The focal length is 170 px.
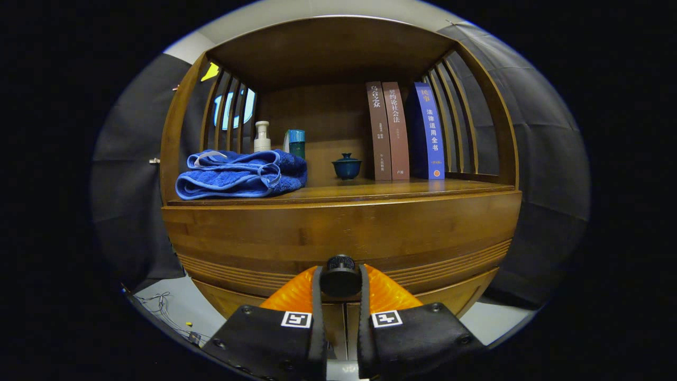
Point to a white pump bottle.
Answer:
(262,136)

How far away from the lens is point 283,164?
8.52 inches

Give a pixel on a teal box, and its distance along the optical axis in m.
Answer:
(295, 143), 0.362 m

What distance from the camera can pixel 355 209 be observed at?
156mm

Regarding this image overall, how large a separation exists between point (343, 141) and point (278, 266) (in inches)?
16.77

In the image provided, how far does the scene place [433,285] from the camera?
17.0cm

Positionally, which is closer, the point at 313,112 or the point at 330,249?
the point at 330,249

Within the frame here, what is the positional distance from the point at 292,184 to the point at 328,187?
2.31 inches

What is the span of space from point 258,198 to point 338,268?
118 mm

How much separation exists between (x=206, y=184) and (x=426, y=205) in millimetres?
254

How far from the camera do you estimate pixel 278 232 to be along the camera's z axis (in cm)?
15.8

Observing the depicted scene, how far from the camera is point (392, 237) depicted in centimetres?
16.2

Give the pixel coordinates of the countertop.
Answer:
(402,188)

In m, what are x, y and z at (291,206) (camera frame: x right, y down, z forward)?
(-0.048, 0.010, 0.157)

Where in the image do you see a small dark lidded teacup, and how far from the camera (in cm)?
(346, 166), 38.3 cm

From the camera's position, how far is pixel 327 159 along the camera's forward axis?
1.619ft

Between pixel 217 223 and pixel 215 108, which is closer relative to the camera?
pixel 217 223

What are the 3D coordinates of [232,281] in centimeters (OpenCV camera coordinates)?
(-14.8, 12.9, 17.0)

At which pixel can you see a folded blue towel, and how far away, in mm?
[240,173], 177 mm

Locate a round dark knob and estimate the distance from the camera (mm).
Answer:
[340,275], 118 mm

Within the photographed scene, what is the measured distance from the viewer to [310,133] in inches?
18.77

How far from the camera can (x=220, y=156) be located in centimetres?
18.5

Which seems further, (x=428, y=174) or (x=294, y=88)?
(x=294, y=88)
